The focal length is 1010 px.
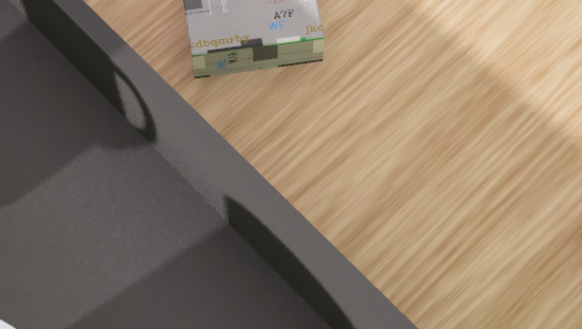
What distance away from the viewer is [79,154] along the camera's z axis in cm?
60.2

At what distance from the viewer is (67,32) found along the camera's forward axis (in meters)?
0.587

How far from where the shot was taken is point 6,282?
56.6cm

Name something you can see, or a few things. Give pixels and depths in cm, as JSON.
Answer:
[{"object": "box", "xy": [251, 11], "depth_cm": 61.9}]

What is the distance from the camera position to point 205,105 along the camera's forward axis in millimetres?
622

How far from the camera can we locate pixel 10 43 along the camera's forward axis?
637mm

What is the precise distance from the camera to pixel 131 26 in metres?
0.647

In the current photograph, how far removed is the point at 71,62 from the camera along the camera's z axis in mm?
630

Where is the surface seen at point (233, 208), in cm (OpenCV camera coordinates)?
(-3.2, 2.4, 55.4)

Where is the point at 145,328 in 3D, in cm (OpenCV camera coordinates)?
(-8.1, 9.1, 55.5)

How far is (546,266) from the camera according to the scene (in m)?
0.577
